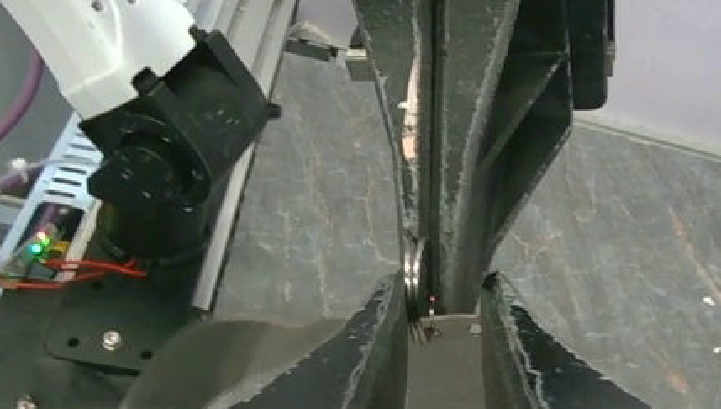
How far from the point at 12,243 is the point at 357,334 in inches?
16.53

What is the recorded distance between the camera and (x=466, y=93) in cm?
15.5

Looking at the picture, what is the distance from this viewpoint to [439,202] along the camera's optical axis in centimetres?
15.8

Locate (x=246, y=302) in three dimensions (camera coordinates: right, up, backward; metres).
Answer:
(-0.072, -0.063, -0.481)

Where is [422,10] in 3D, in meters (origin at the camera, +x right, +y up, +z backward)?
(0.014, 0.042, -0.157)

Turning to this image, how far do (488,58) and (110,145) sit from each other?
0.29 metres

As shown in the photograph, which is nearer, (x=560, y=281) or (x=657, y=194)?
(x=560, y=281)

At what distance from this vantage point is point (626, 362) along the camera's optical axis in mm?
511

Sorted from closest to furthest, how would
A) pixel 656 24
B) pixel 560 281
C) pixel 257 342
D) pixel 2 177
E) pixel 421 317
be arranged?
pixel 421 317 → pixel 257 342 → pixel 2 177 → pixel 560 281 → pixel 656 24

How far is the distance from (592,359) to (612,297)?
0.07m

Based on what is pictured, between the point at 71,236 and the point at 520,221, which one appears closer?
the point at 71,236

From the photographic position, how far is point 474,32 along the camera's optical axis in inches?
6.01

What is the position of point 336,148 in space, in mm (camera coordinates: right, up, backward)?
(-17, 44, -589)

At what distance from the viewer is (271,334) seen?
1.528 feet

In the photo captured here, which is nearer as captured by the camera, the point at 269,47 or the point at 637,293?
the point at 637,293

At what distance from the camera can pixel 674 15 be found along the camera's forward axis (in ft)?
2.21

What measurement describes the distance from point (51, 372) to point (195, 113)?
0.17 meters

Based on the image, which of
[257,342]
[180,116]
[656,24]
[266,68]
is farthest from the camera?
[656,24]

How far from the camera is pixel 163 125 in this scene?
0.38m

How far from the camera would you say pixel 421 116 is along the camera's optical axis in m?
0.16

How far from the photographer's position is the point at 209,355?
0.44 metres

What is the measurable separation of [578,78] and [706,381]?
0.41 m

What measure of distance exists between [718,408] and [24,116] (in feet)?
1.76
